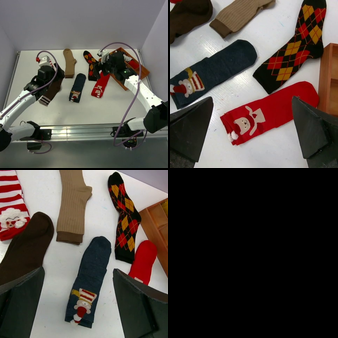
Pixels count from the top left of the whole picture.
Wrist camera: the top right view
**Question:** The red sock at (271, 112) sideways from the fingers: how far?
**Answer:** right: 42 millimeters

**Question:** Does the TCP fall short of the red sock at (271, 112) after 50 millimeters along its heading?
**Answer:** yes

